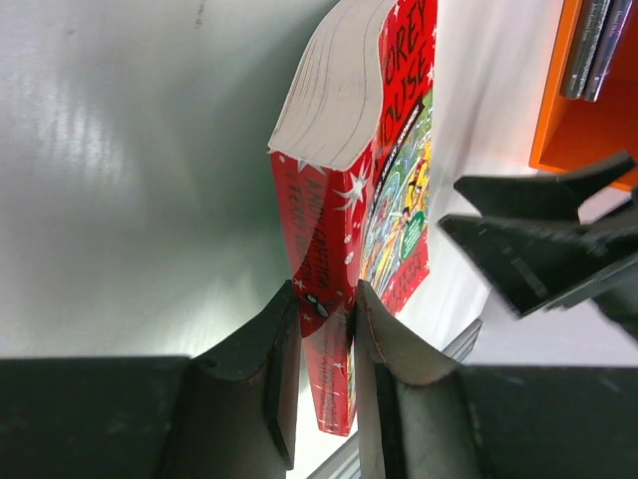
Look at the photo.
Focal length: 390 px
Estimate how far pixel (155,43) lies from pixel (460,90) in the physical scene. Answer in inches. Digits only.
8.7
Tell me how far into the scene pixel (235,269) sits, measured from the camera. Answer in inches. Digits only.
5.7
In this image, is pixel (113,369) over 2 inches away from the camera? True or false?
False.
